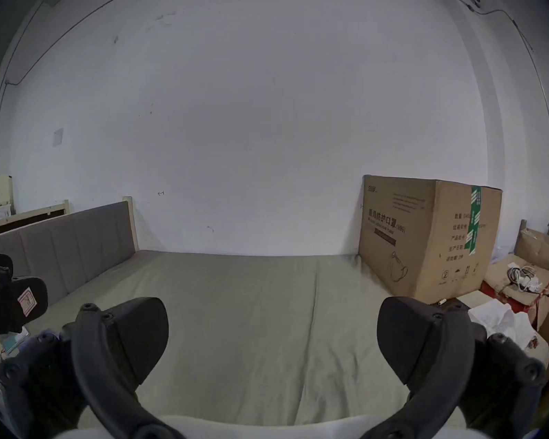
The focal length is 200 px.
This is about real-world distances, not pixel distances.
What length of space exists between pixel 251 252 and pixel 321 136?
794 mm

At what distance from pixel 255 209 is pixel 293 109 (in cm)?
62.2

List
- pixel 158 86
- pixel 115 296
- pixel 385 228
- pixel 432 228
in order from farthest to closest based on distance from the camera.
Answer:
pixel 158 86 > pixel 385 228 > pixel 115 296 > pixel 432 228

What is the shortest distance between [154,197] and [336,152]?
3.771ft

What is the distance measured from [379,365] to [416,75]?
1616mm

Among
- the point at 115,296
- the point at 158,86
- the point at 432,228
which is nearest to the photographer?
the point at 432,228

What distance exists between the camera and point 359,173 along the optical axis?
1066 mm

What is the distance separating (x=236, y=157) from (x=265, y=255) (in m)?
0.600

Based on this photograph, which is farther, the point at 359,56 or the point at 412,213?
the point at 359,56

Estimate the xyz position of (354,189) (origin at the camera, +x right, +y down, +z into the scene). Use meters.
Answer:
(0.475, -0.176, 1.089)

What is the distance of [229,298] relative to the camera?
728 millimetres

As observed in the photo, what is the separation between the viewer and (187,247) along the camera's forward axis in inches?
45.88

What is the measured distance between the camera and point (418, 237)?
0.585 meters

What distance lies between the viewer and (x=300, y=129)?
3.338 ft

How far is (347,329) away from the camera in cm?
54.3

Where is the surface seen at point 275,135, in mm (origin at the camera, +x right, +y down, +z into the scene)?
(4, -467, 1028)

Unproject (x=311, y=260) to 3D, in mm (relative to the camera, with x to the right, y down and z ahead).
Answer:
(213, 235, 1091)

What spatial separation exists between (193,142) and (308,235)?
88.0cm

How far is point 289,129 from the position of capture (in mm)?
1019

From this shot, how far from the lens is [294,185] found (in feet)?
3.574

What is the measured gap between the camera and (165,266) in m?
0.954

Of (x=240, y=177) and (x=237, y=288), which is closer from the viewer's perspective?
(x=237, y=288)

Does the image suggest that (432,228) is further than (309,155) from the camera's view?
No
